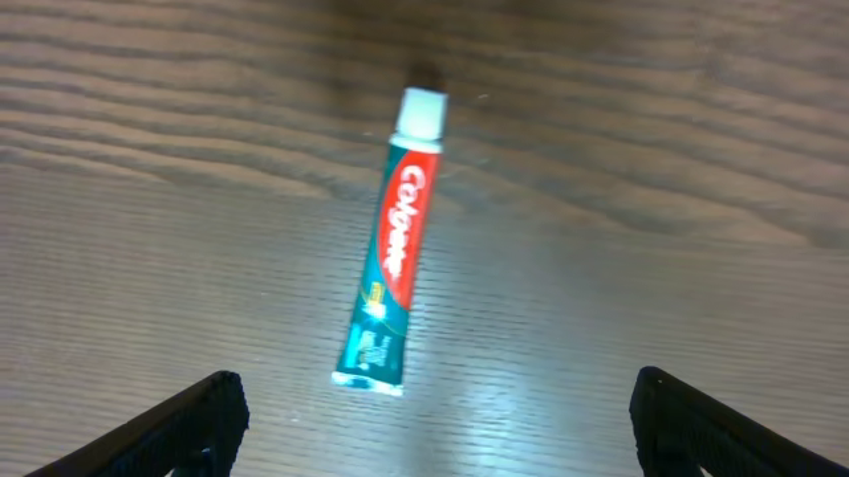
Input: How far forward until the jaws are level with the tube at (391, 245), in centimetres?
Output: 9.1 cm.
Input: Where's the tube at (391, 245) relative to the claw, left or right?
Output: Left.
